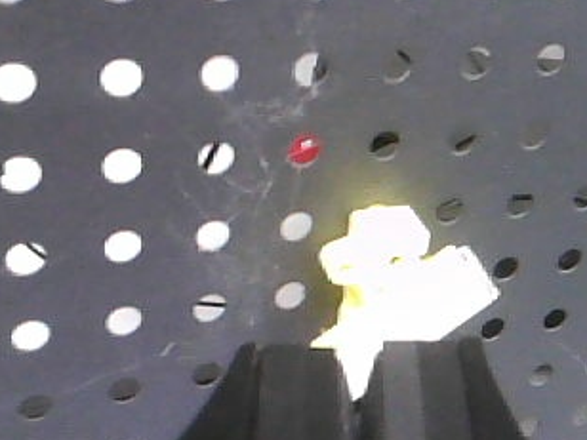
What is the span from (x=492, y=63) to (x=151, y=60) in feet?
0.210

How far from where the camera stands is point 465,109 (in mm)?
178

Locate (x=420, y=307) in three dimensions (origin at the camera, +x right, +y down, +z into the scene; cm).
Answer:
(2.5, 1.7, 18.1)

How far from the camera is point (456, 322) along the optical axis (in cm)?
18.4

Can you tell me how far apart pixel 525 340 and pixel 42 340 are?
106 mm

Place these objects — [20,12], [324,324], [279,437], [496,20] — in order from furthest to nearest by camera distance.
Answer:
[324,324], [496,20], [20,12], [279,437]

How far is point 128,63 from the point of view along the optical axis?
153mm

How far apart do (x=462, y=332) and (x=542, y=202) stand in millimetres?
33

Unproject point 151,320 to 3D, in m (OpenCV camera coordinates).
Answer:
(-0.027, 0.019, 0.180)

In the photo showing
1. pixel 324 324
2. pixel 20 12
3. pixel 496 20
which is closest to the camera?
pixel 20 12

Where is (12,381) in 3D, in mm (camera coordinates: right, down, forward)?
(-51, 29, 177)

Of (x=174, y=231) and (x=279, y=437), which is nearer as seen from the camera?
(x=279, y=437)

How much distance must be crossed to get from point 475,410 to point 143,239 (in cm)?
9.0

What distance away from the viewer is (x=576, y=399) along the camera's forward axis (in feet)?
0.760

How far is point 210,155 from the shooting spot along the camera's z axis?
16.7cm

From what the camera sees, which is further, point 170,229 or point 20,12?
point 170,229

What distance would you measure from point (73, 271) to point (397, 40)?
0.232 feet

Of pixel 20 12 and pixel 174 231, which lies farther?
pixel 174 231

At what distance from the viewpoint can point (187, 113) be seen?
0.161 metres

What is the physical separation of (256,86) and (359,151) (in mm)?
25

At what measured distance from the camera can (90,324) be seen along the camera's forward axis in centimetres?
17.6

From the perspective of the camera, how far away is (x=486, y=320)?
0.206 m

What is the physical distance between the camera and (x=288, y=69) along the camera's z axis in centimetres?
16.3
